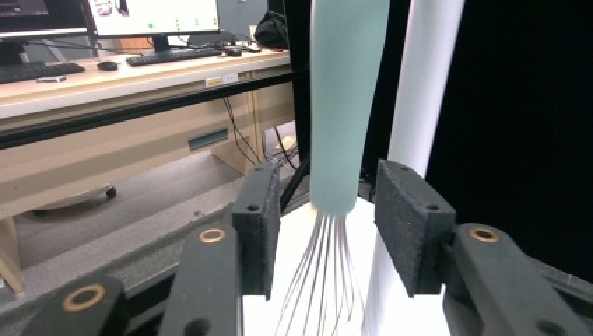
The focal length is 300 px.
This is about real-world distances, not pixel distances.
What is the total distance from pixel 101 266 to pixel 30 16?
41.29 inches

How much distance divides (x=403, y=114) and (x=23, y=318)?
1.530m

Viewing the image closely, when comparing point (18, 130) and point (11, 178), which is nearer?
point (18, 130)

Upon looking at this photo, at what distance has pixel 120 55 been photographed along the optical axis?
5.051ft

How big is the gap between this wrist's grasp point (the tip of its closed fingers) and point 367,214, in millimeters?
504

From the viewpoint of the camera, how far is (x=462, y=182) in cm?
93.7

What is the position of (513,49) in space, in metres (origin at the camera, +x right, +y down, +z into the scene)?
(0.518, -0.283, 0.717)

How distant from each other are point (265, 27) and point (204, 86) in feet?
2.124

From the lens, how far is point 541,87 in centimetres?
70.1

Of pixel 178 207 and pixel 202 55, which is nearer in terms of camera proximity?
pixel 202 55

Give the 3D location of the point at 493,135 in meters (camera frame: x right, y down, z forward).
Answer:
(0.535, -0.090, 0.822)

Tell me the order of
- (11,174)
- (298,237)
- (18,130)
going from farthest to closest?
(11,174) > (18,130) > (298,237)

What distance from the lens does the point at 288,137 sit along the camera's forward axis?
7.118 feet

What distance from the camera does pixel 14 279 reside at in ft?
3.816

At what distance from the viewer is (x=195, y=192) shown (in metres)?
1.768

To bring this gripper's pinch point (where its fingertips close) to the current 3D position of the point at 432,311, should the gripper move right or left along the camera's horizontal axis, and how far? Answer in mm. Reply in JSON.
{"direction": "right", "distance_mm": 175}

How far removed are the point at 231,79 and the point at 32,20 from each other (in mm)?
792

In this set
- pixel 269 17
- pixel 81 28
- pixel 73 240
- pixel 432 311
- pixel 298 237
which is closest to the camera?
pixel 432 311

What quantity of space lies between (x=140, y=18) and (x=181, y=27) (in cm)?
18.7

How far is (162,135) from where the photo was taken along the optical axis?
1.348 metres

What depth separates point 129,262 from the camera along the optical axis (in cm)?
131.7

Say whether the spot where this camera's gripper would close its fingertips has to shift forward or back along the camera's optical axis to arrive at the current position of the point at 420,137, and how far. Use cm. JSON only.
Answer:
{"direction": "forward", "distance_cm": 3.2}

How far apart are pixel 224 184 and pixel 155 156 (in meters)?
0.536

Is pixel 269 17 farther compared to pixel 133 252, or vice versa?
pixel 269 17

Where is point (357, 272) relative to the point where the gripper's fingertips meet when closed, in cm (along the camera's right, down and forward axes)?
(8.5, 15.4, 35.8)

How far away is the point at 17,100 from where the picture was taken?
3.148ft

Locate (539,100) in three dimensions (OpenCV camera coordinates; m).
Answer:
(0.576, -0.162, 0.715)
